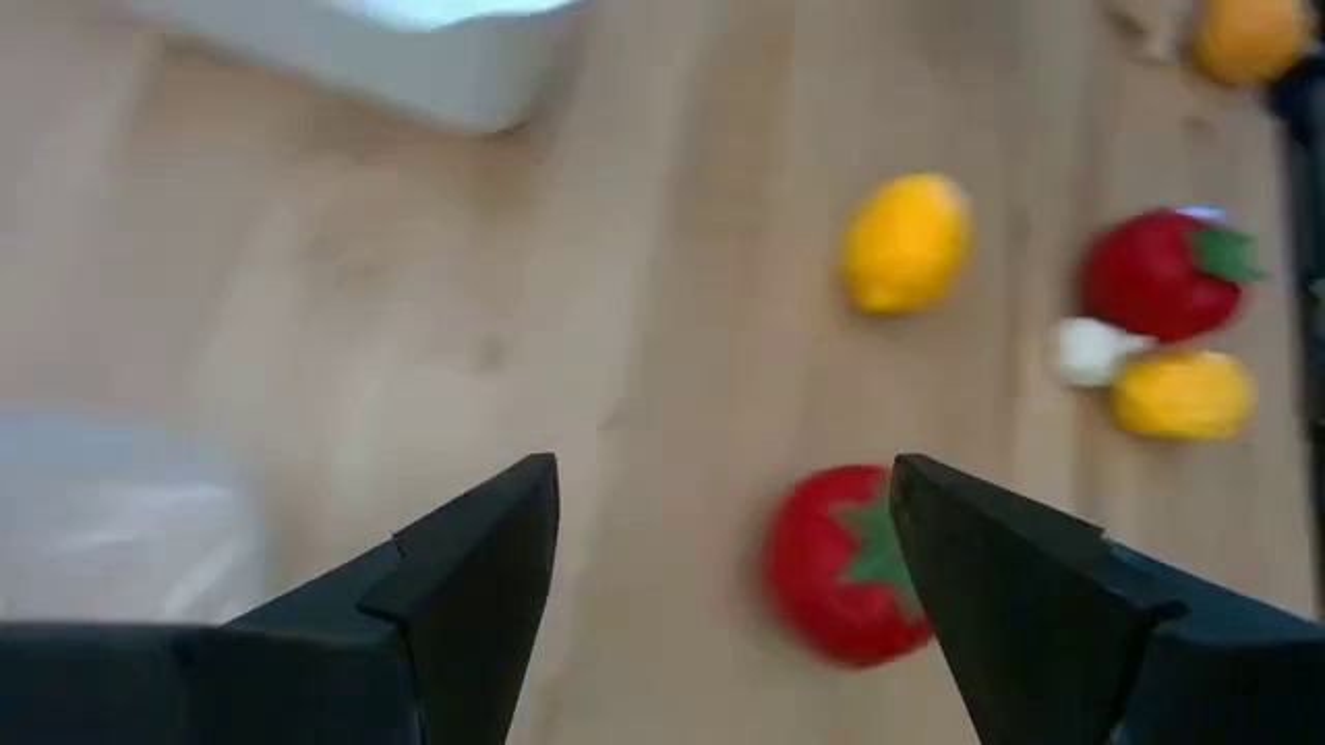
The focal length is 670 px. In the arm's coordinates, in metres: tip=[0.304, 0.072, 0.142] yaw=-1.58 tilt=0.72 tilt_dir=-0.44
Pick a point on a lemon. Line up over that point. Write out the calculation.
Lemon: pixel (907, 241)
Going straight down, the gripper lands at: (557, 542)
Gap right in the picture ≈ 0.130 m
Gap up in the picture ≈ 0.120 m
Picture right, in the arm's axes = (cos(yaw), sin(yaw)) = (cos(-1.58), sin(-1.58)) = (-0.009, -1.000)
Picture up, in the arm's axes = (-sin(yaw), cos(yaw)) = (1.000, -0.009)
Move = gap right × picture right + gap up × picture up = 0.130 × (-0.009, -1.000) + 0.120 × (1.000, -0.009) = (0.119, -0.131) m
New position = tip + move = (0.304, 0.072) + (0.119, -0.131) = (0.423, -0.059) m
Distance to move = √(0.119² + (-0.131)²) = 0.177 m
Already lined up (within 0.02 m)? 0.177 ≥ 0.02, so no
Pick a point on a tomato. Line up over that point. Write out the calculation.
Tomato: pixel (841, 559)
Going straight down, the gripper lands at: (557, 542)
Gap right in the picture ≈ 0.081 m
Gap up in the picture ≈ -0.007 m
Picture right, in the arm's axes = (cos(yaw), sin(yaw)) = (cos(-1.58), sin(-1.58)) = (-0.009, -1.000)
Picture up, in the arm's axes = (-sin(yaw), cos(yaw)) = (1.000, -0.009)
Move = gap right × picture right + gap up × picture up = 0.081 × (-0.009, -1.000) + (-0.007) × (1.000, -0.009) = (-0.008, -0.081) m
New position = tip + move = (0.304, 0.072) + (-0.008, -0.081) = (0.296, -0.009) m
Distance to move = √((-0.008)² + (-0.081)²) = 0.081 m
Already lined up (within 0.02 m)? 0.081 ≥ 0.02, so no
